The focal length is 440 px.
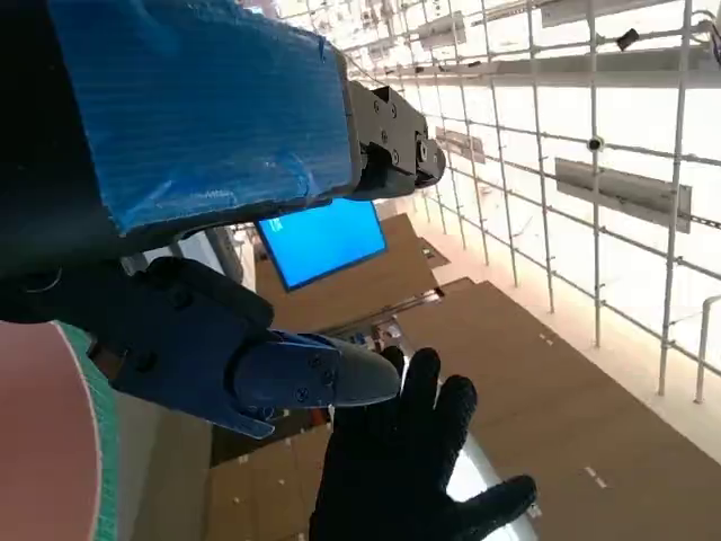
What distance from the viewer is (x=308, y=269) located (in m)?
1.296

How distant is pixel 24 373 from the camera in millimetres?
263

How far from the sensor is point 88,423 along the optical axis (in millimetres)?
273

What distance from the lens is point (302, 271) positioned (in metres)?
1.288

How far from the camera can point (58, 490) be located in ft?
0.813

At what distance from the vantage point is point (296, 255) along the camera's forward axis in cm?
127.0
